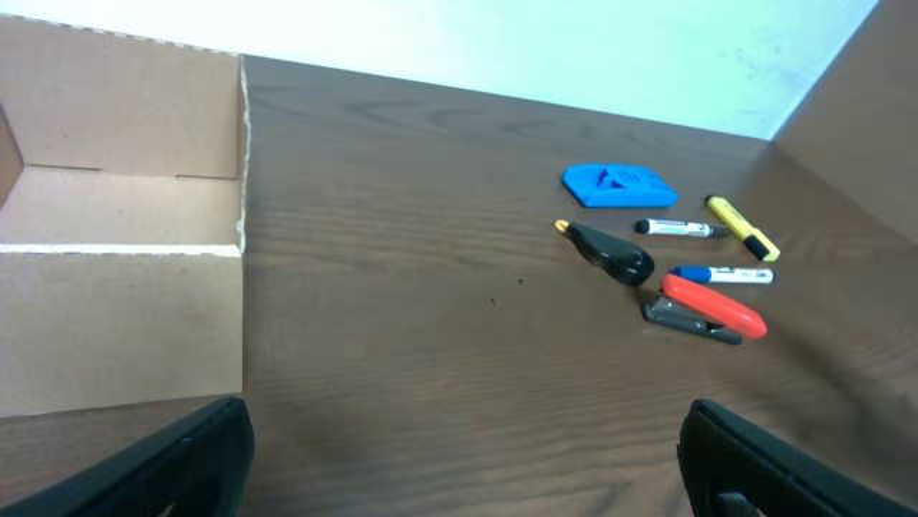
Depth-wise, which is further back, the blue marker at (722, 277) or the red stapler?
The blue marker

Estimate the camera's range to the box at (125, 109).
About 299 mm

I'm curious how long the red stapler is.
About 95 mm

